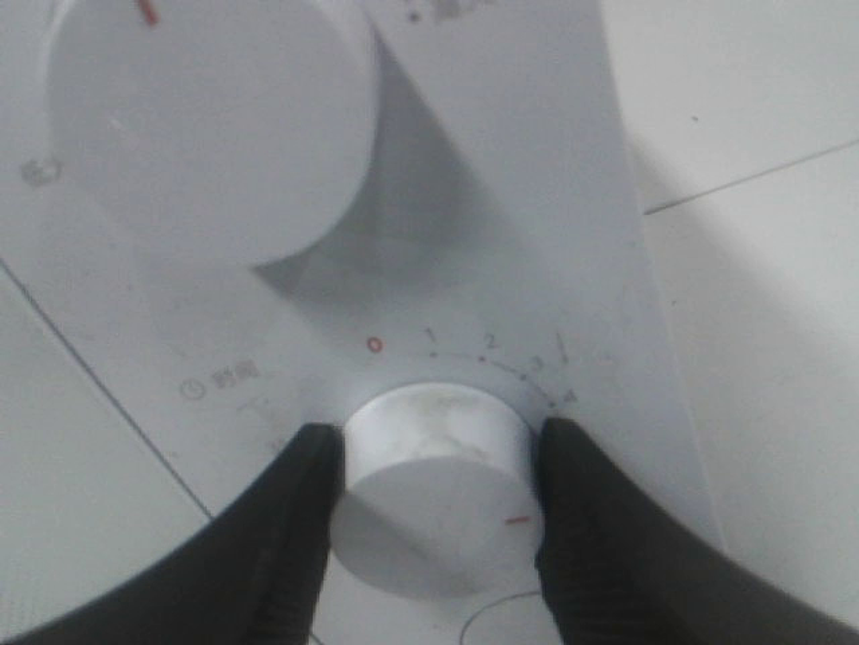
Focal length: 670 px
Query: Tell me the sideways distance I'd have to cover to line up with the round button @ (212, 121). Answer in centimeters. Positive means right.
Result: -2.5
Query: How far off is the round button @ (212, 121) from whoever took this picture in centimeters?
Result: 7.6
Query: Up or down in my own frame, to aim at the round button @ (212, 121)?
Result: up
